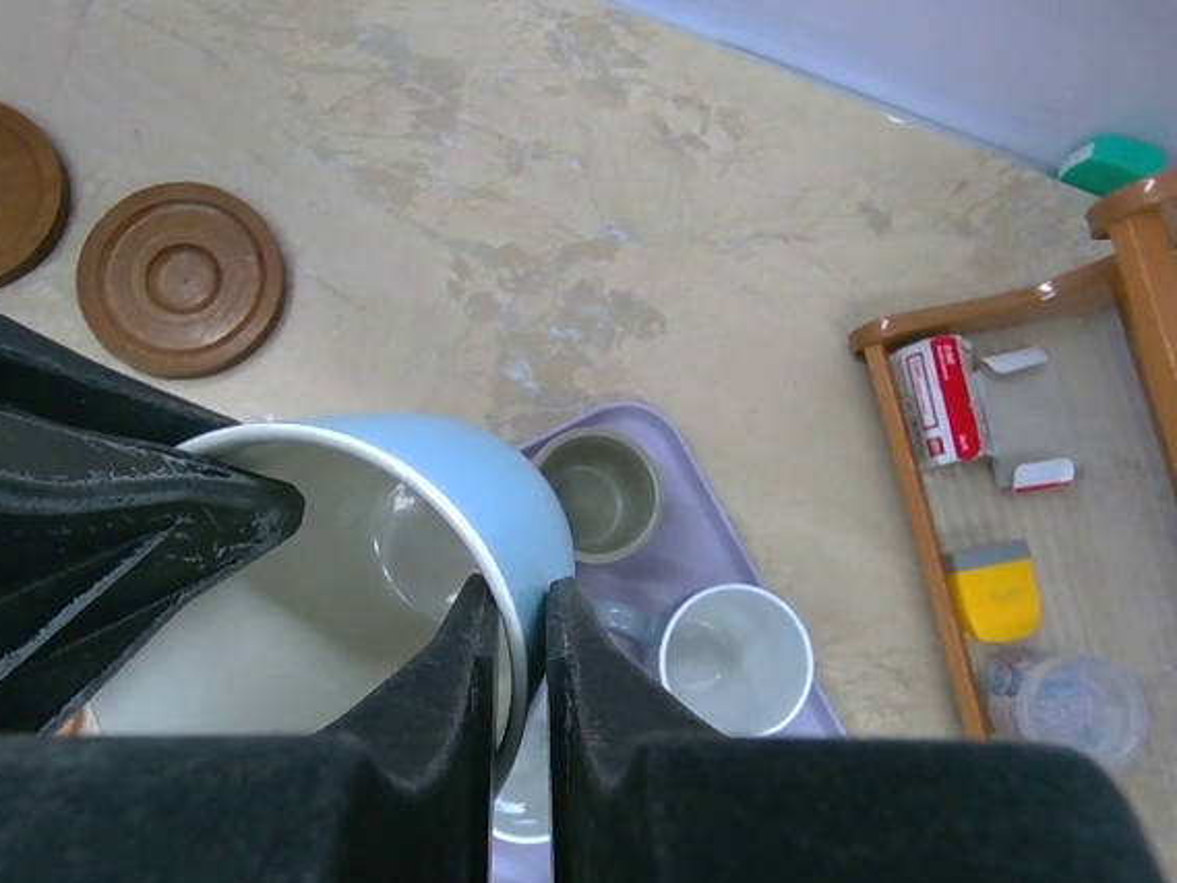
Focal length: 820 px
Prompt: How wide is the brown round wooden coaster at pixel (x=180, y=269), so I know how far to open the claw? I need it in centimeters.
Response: 11.0 centimeters.

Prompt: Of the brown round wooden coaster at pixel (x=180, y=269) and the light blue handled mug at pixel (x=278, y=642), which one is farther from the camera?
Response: The brown round wooden coaster.

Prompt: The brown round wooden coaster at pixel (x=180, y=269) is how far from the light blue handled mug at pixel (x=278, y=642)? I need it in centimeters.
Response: 33.5 centimeters.

